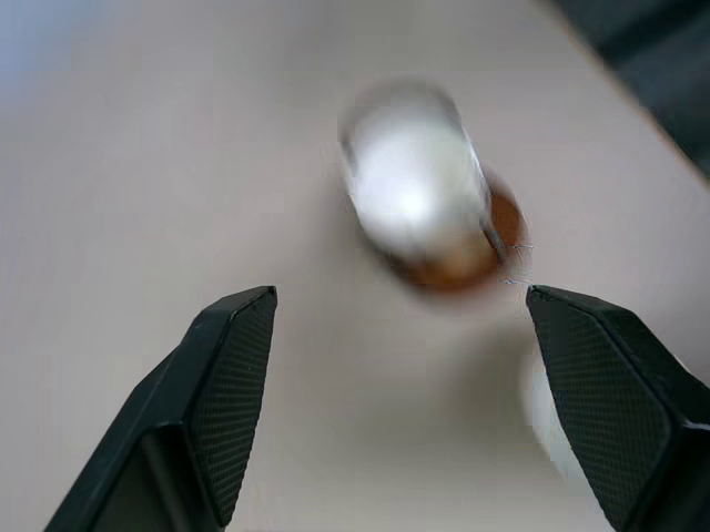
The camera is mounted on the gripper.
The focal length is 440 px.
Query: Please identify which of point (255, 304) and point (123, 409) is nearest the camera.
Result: Point (123, 409).
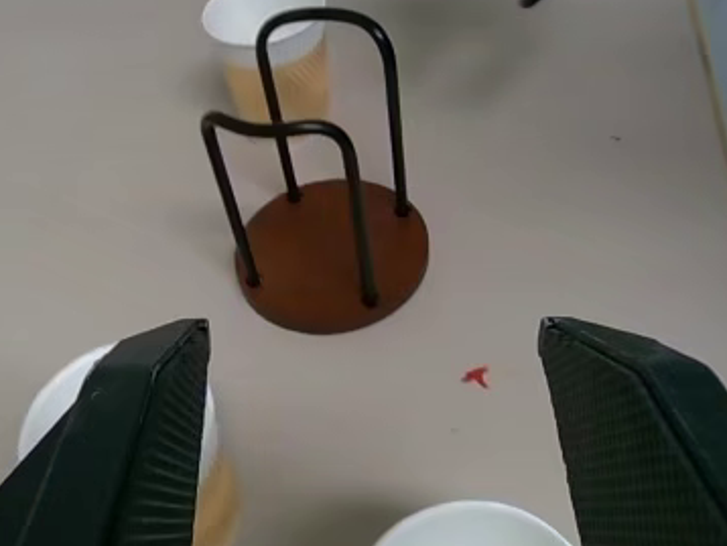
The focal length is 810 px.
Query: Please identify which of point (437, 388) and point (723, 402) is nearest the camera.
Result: Point (723, 402).
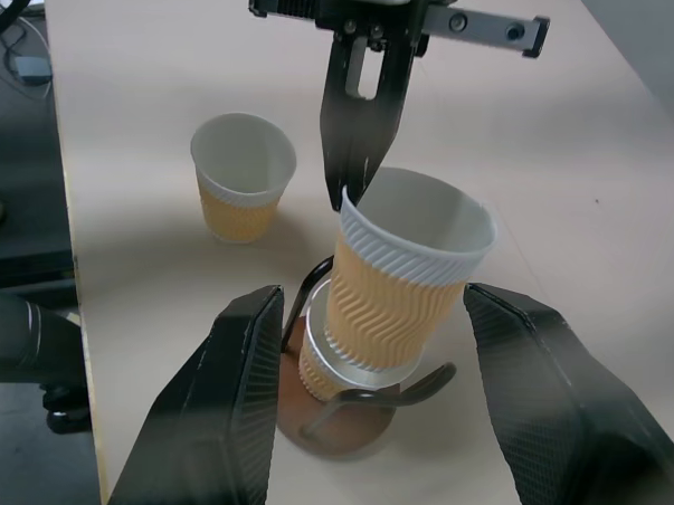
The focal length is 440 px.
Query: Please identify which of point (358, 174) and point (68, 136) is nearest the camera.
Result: Point (358, 174).
